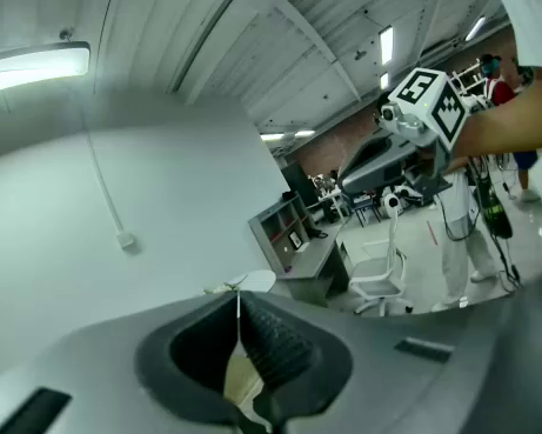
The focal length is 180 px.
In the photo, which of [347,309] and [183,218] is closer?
[183,218]

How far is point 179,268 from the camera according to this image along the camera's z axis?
106.5 centimetres

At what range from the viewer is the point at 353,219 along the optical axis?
154.39 inches

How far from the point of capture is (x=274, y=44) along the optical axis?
1.461 meters

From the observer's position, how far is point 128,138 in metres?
0.967

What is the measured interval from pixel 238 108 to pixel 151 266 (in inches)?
80.83

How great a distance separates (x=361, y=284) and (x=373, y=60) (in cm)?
409.5

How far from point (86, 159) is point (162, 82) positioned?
102.0cm

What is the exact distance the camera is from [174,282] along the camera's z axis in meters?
1.016

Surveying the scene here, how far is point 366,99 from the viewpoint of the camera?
4246 millimetres

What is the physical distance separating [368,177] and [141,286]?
1193 millimetres

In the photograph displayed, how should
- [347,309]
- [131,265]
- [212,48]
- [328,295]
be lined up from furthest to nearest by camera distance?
[328,295] > [347,309] > [212,48] > [131,265]

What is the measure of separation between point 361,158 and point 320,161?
17.485ft

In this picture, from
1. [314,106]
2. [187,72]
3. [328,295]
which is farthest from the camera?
[314,106]

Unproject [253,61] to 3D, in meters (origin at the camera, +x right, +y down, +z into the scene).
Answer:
(-0.132, -1.768, 1.604)

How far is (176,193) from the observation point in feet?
3.859

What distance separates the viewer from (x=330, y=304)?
1.833 metres

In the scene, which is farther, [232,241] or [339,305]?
[339,305]

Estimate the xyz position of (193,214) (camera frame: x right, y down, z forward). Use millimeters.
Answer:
(-575, -12, 1238)

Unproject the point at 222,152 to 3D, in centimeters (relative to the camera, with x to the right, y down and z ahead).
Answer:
(-46.1, -63.7, 162.1)

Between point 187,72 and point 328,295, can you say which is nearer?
point 187,72

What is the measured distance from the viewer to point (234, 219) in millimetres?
1517

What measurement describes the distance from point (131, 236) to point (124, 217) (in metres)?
0.142
